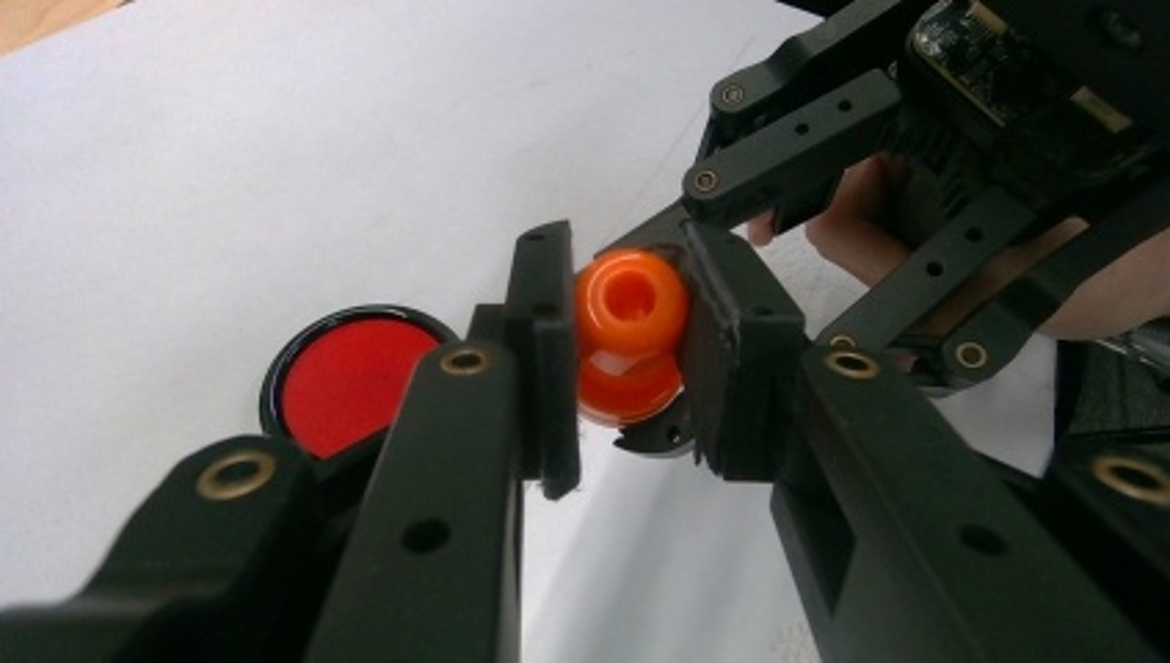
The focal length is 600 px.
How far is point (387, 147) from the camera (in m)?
0.284
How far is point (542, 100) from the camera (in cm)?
32.2
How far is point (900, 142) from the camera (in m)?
0.136
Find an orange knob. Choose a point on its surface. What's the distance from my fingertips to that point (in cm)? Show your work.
Where the fingertips would meet: pixel (611, 305), depth ≈ 10.8 cm
Orange knob: pixel (630, 294), depth ≈ 10.4 cm
Forward = object depth - fingertip depth = 10.4 - 10.8 = -0.4 cm
Right of the fingertips ≈ 0.3 cm
Down from the fingertips ≈ -0.2 cm
Distance = sqrt(forward^2 + right^2 + down^2) = sqrt((-0.4)^2 + 0.3^2 + (-0.2)^2) = 0.5 cm
